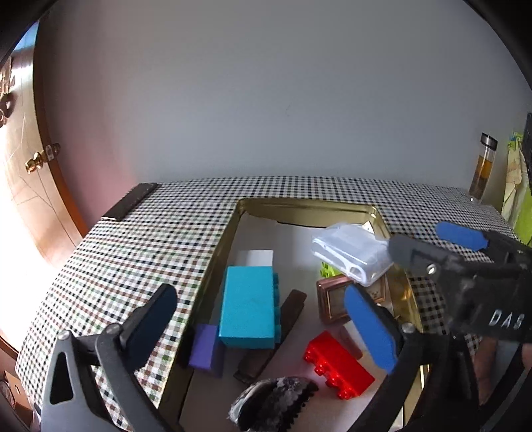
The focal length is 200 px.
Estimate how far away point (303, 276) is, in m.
0.22
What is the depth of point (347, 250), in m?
0.17
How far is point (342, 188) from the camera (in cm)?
39.6
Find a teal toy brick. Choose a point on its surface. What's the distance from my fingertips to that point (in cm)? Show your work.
Where the fingertips would meet: pixel (259, 280), depth ≈ 13.1 cm
Teal toy brick: pixel (250, 320), depth ≈ 13.0 cm
Forward = object depth - fingertip depth = 13.0 - 13.1 = -0.1 cm
Right of the fingertips ≈ -0.7 cm
Down from the fingertips ≈ 3.0 cm
Distance = sqrt(forward^2 + right^2 + down^2) = sqrt((-0.1)^2 + (-0.7)^2 + 3.0^2) = 3.1 cm
